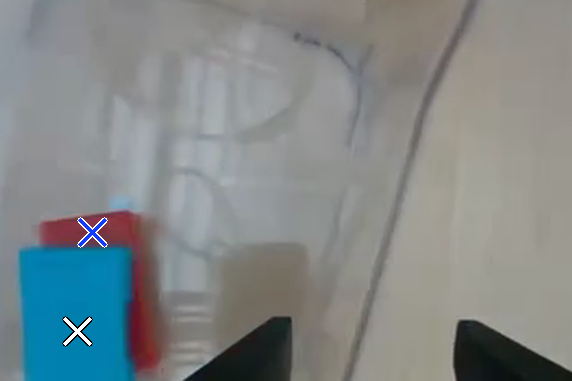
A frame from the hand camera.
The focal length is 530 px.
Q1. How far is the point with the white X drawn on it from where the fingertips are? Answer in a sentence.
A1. From the end effector fingertips to the point with the white X drawn on it it is 11.7 cm.

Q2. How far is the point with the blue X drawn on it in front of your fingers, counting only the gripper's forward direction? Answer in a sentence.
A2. The gripper's remaining advance to be level with the point with the blue X drawn on it is 9.8 cm.

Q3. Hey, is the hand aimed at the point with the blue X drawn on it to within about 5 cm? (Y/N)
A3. N

